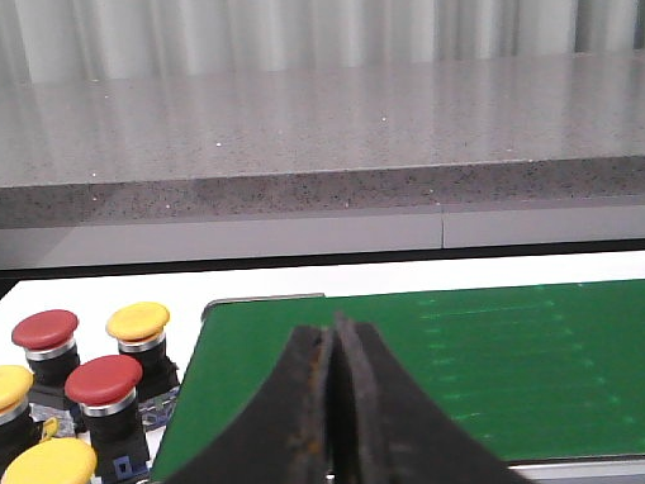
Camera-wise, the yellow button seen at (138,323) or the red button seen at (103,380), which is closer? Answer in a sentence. Comparing the yellow button seen at (138,323) with the red button seen at (103,380), the nearer to the camera is the red button.
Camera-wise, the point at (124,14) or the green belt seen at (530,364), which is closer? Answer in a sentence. Comparing the point at (124,14) with the green belt seen at (530,364), the nearer to the camera is the green belt seen at (530,364).
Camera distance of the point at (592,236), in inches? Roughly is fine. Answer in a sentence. The point at (592,236) appears at a camera distance of 23 in.
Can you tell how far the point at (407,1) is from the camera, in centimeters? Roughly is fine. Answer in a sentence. The point at (407,1) appears at a camera distance of 97 cm.
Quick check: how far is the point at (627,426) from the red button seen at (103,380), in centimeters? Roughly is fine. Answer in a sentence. The straight-line distance between the point at (627,426) and the red button seen at (103,380) is 26 cm.
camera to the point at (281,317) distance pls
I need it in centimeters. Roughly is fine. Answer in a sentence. From where the picture was taken, the point at (281,317) is about 39 cm away.
